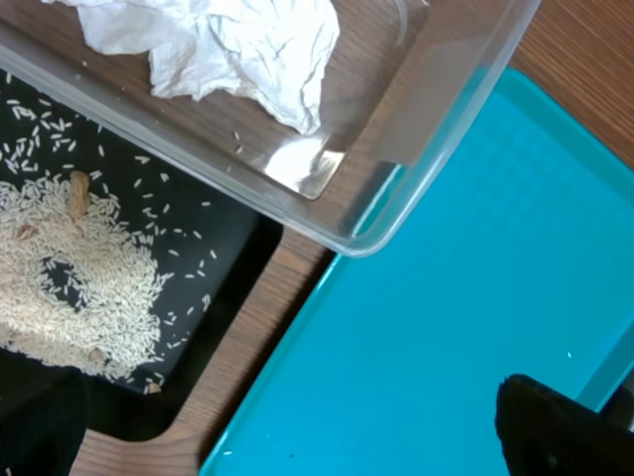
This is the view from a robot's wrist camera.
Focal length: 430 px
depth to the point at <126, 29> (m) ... 0.240
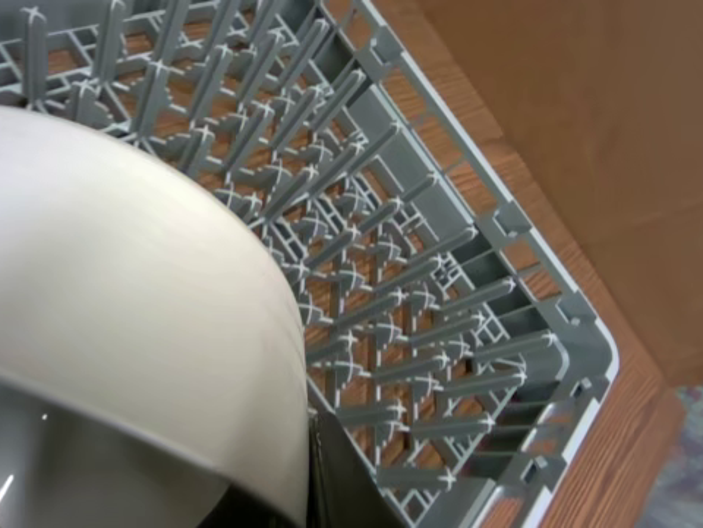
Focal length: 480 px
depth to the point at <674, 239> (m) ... 0.553
